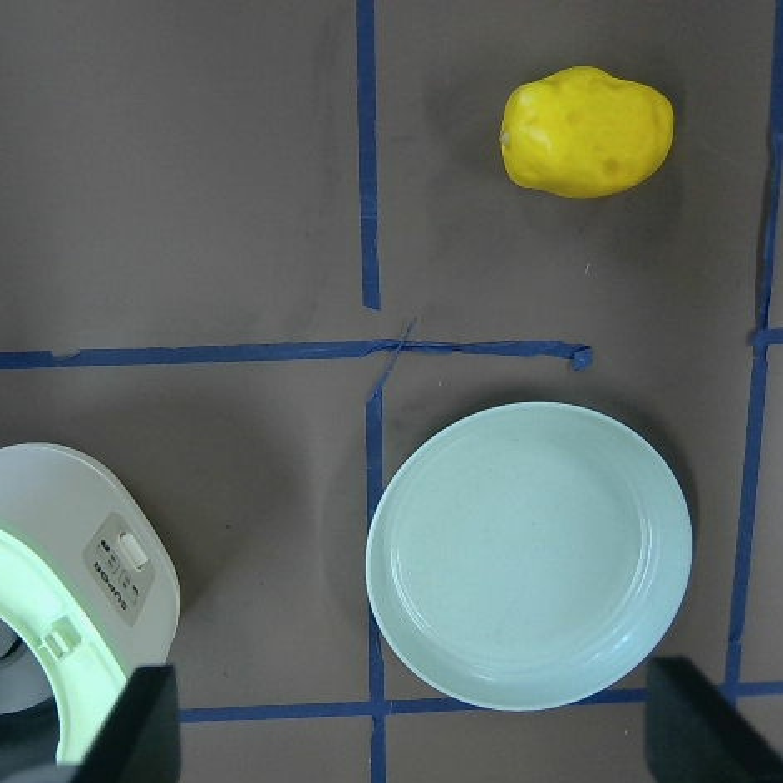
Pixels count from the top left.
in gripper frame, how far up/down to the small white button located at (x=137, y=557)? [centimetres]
Move 4.8 centimetres down.

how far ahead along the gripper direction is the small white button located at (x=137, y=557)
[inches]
9.6 inches along the approach axis.

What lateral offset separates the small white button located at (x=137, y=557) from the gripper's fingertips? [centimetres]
Just about 12.5 centimetres left.

